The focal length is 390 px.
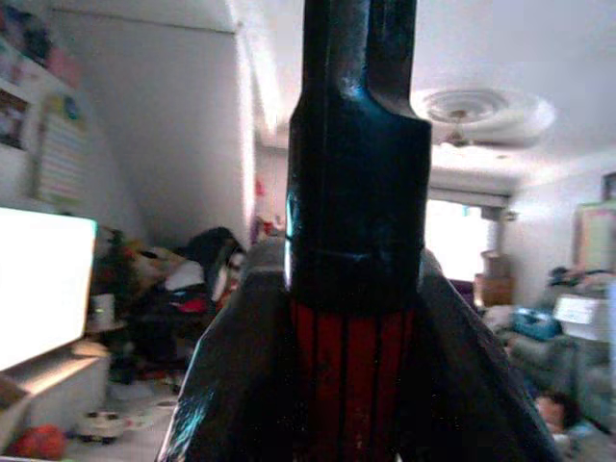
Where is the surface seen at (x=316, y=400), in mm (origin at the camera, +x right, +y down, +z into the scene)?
(1, 28, 63)

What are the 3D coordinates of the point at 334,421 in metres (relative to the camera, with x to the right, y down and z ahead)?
(0.004, 0.031, 0.064)

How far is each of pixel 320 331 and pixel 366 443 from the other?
2.0cm

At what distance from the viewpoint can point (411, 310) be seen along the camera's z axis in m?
0.06

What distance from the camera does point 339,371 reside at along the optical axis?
6.2 centimetres

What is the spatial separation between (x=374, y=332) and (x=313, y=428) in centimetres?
2.0

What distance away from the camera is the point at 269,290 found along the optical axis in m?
0.07

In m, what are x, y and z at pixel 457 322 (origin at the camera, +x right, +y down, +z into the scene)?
(0.021, 0.013, 0.055)

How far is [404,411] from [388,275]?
0.070ft

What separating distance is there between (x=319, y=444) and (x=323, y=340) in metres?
0.02

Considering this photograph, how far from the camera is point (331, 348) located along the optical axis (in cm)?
6.2

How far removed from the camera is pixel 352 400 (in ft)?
0.21

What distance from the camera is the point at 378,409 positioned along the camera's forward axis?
0.06 metres

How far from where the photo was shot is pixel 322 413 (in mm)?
64

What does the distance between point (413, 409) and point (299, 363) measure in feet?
0.06

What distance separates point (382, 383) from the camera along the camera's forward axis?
0.06 m

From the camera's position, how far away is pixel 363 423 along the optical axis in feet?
0.21
